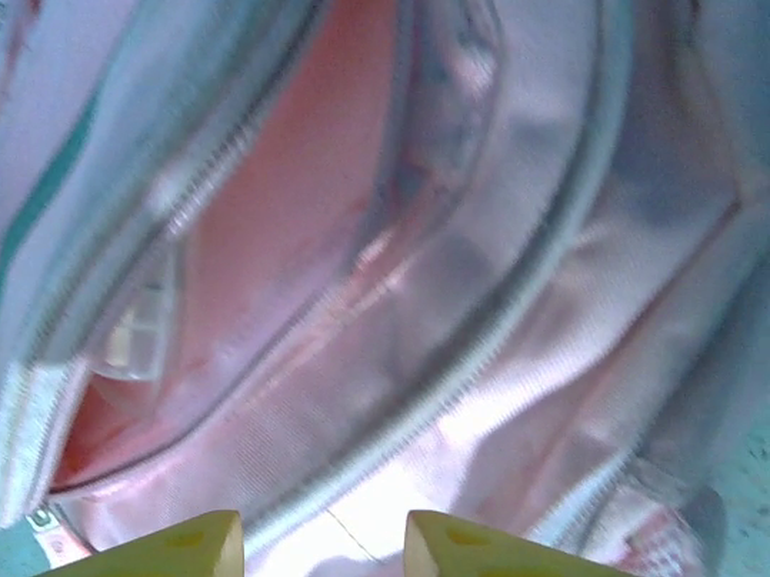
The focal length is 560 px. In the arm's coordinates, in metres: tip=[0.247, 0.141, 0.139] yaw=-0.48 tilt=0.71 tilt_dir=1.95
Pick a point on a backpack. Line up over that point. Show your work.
Backpack: at (200, 300)
Going straight down, the gripper lands at: (518, 421)
Offset right in the picture ≈ -0.065 m
Offset up in the picture ≈ 0.043 m
Picture right, in the arm's axes = (cos(yaw), sin(yaw)) = (cos(-0.48), sin(-0.48)) = (0.887, -0.462)
Picture up, in the arm's axes = (-sin(yaw), cos(yaw)) = (0.462, 0.887)
Move = offset right · picture right + offset up · picture up = -0.065 · (0.887, -0.462) + 0.043 · (0.462, 0.887) = (-0.038, 0.068) m
Target = tip + move = (0.247, 0.141) + (-0.038, 0.068) = (0.209, 0.209) m
Length of the move = √((-0.038)² + 0.068²) = 0.078 m
Already lined up (within 0.02 m)? 0.078 ≥ 0.02, so no
